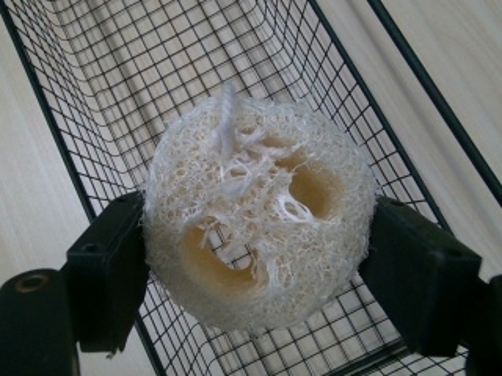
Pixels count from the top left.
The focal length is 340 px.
What would you say the width of the pale loofah sponge at (261,177) is? Measure in metres. Answer in JSON.
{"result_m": 0.05}
Please tell me the depth of the pale loofah sponge at (261,177) as seen from the camera. Measure in metres. Answer in JSON.
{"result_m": 0.07}
